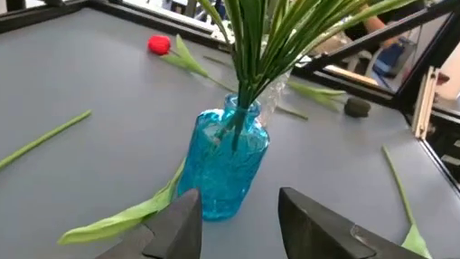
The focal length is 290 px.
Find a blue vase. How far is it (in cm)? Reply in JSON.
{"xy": [227, 167], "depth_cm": 22.9}
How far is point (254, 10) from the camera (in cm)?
16.3
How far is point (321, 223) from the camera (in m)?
0.075
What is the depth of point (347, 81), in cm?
64.9
